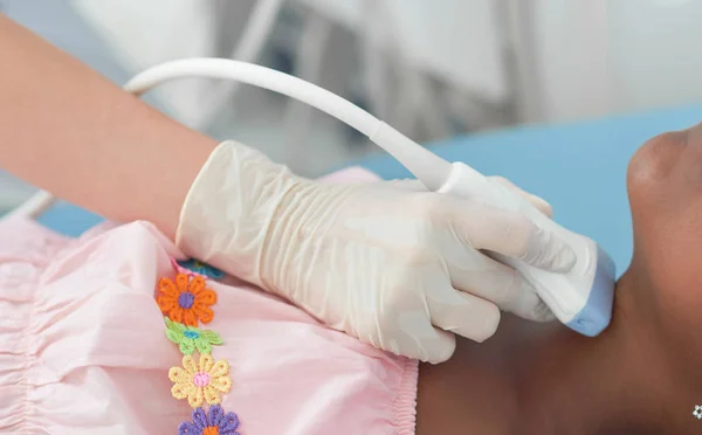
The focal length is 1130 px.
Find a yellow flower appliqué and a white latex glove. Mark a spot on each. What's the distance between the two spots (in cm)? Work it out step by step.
Yellow flower appliqué: at (200, 380), depth ≈ 56.1 cm
White latex glove: at (366, 250), depth ≈ 58.8 cm
Offset across the image ≈ 10.4 cm
Depth offset = 58.8 - 56.1 = 2.7 cm
Distance = sqrt(offset across the image^2 + depth offset^2) = sqrt(10.4^2 + 2.7^2) = 10.7 cm
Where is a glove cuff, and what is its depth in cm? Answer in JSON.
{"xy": [233, 209], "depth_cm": 60.7}
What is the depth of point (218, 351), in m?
0.574
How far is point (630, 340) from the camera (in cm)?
58.9
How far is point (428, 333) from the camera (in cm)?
57.8
